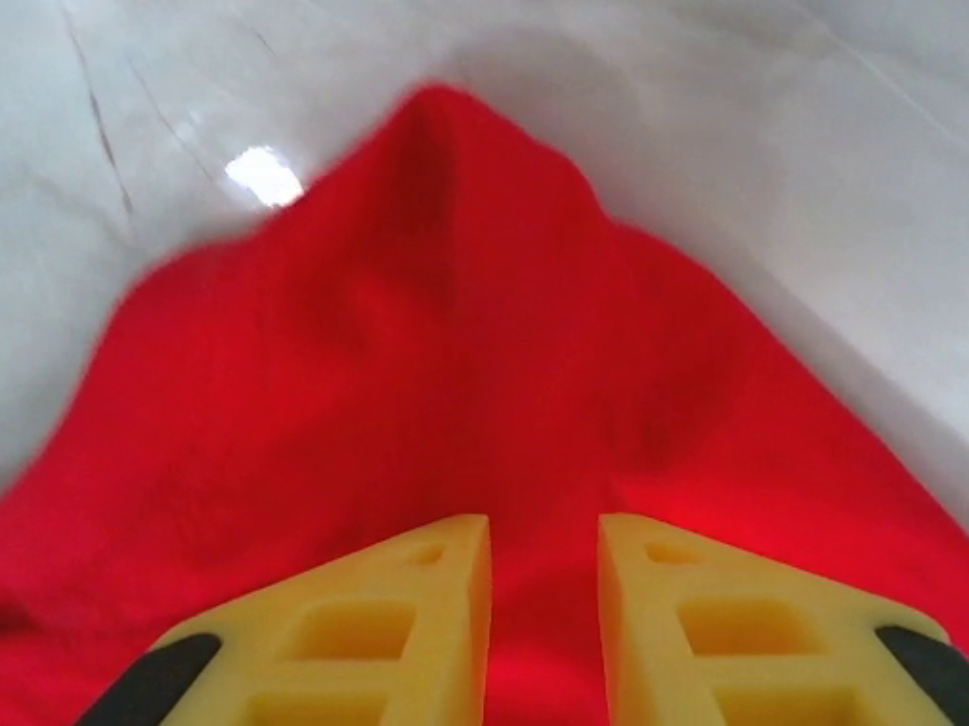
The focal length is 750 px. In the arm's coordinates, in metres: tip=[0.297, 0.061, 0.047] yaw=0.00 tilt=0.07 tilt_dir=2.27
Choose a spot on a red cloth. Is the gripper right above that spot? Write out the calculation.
Red cloth: pixel (440, 339)
Going straight down, the gripper lands at: (548, 456)
Error right in the image ~ -0.016 m
Error up in the image ~ 0.018 m
Image right, in the arm's axes = (cos(yaw), sin(yaw)) = (cos(0.00), sin(0.00)) = (1.000, 0.000)
Image up, in the arm's axes = (-sin(yaw), cos(yaw)) = (0.000, 1.000)
Move = error right * image right + error up * image up = -0.016 * (1.000, 0.000) + 0.018 * (0.000, 1.000) = (-0.016, 0.018) m
Target = tip + move = (0.297, 0.061) + (-0.016, 0.018) = (0.281, 0.079) m
Length of the move = sqrt((-0.016)**2 + 0.018**2) = 0.024 m
Lined up (within 0.02 m)? 0.024 >= 0.02, so no
